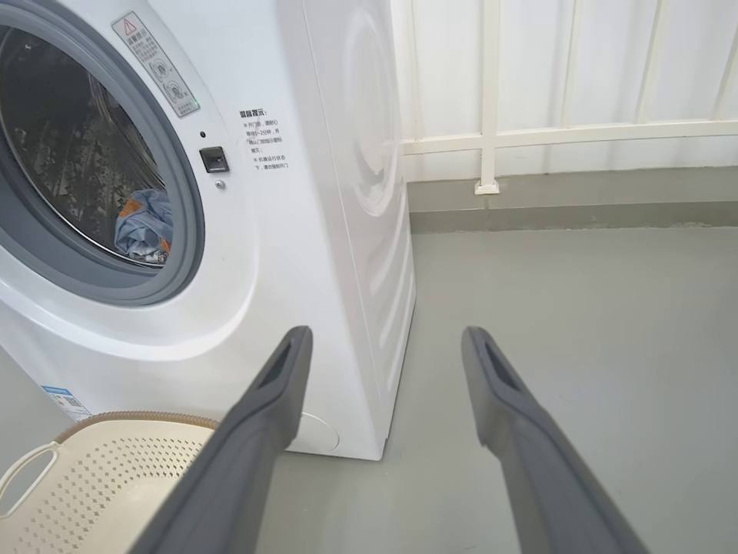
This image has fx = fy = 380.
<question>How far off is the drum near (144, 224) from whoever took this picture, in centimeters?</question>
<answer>roughly 51.9cm</answer>
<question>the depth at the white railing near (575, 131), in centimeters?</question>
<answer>roughly 94.5cm</answer>
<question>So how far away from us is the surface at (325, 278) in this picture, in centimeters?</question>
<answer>roughly 34.9cm</answer>
